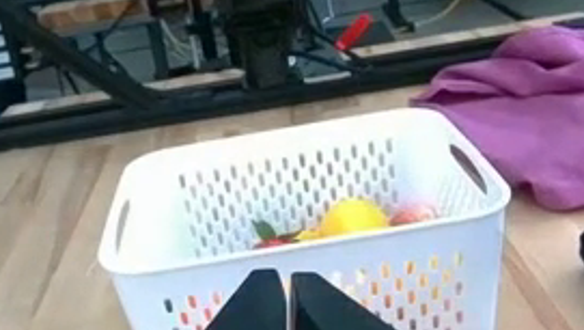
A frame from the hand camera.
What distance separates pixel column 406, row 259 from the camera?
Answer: 0.318 m
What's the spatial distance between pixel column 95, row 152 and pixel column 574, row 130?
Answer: 0.445 m
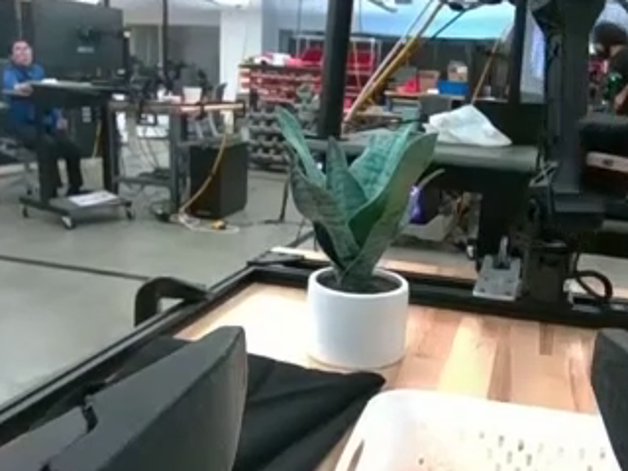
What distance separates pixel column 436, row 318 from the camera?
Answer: 0.824 m
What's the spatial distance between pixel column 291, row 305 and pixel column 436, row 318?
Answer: 0.192 m
